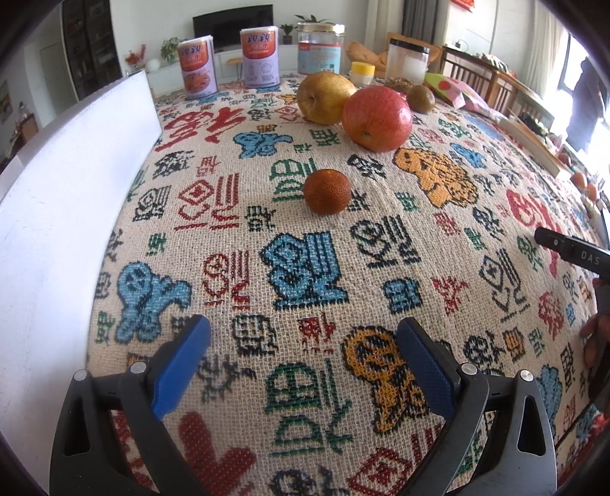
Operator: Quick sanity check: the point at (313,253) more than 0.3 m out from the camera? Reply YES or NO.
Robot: NO.
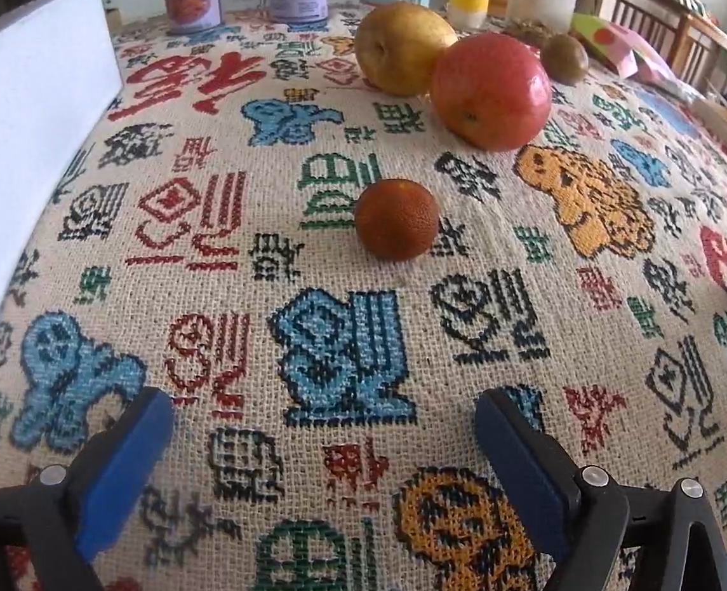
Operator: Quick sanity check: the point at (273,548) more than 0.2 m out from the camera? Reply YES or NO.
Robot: NO.
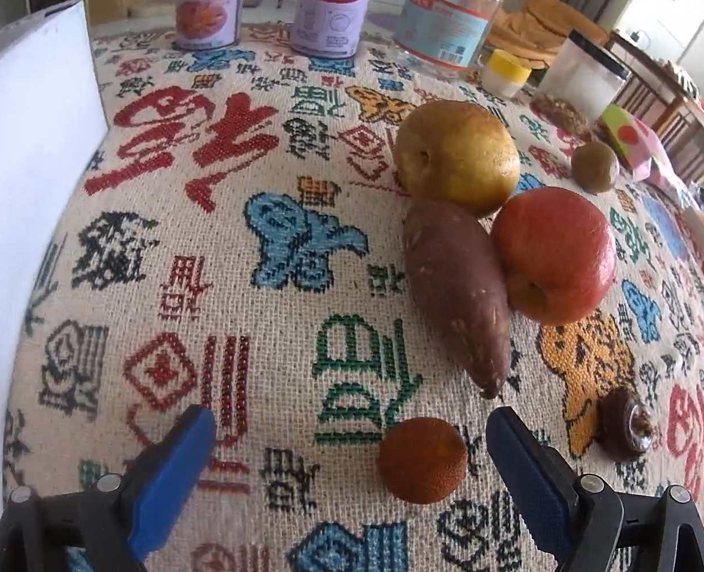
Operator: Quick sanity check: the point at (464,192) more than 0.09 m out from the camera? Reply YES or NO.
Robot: YES.
